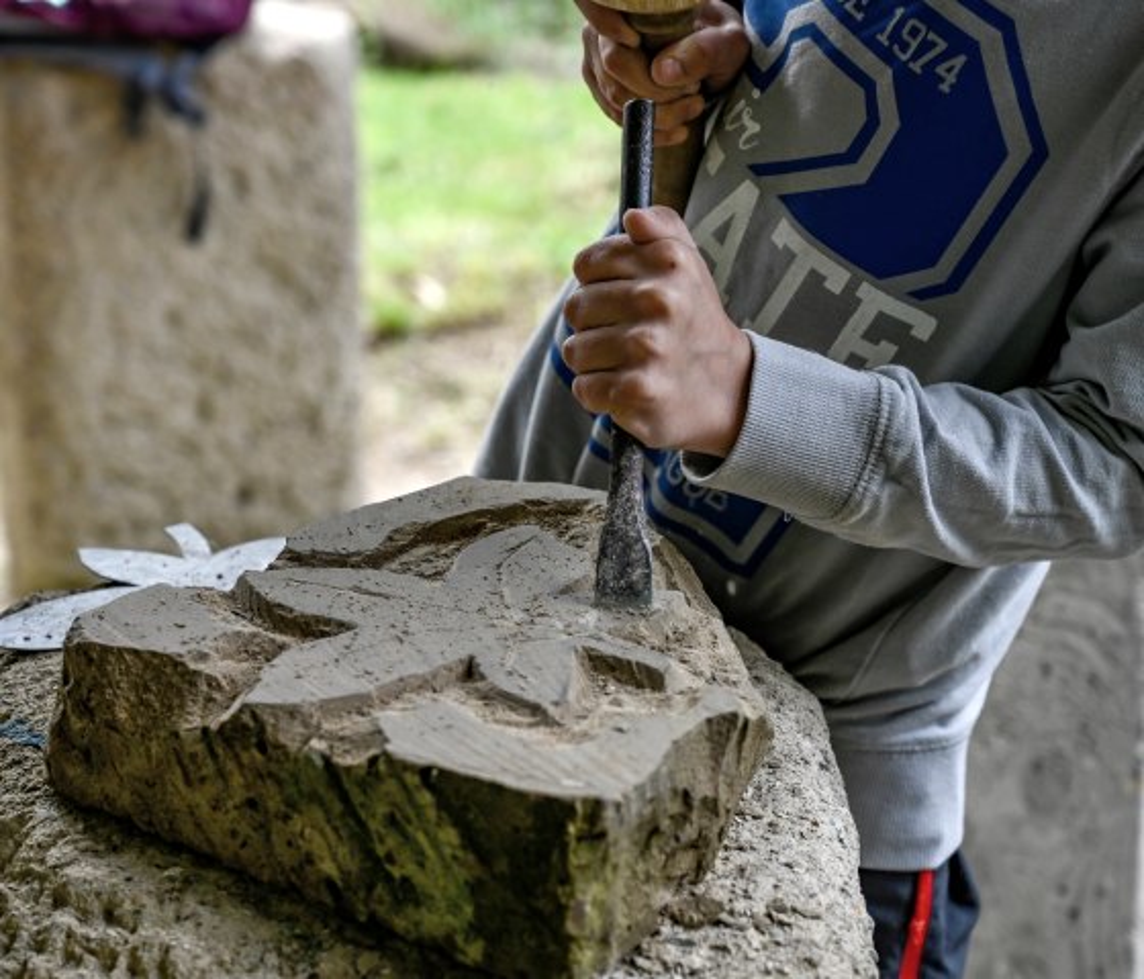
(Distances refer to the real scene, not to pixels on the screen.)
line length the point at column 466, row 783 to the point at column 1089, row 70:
37.0 centimeters
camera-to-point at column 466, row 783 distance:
81.6 centimeters
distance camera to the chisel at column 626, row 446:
93.3 centimeters
